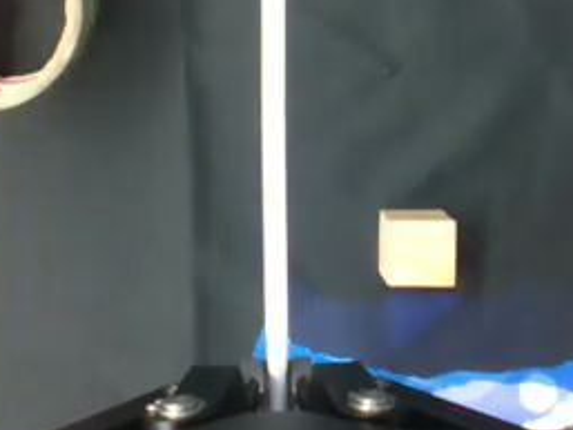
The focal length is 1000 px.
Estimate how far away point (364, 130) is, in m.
0.465
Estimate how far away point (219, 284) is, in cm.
46.3
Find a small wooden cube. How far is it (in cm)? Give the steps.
Location: (413, 232)
Edges: (418, 210), (418, 286)
Size in pixels = 286 - 210 = 76 px
Actual size ~ 3.3 cm
Distance = focal length * actual size / size in pixels = 1000 * 3.3 / 76 = 43.4 cm
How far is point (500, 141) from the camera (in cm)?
46.8
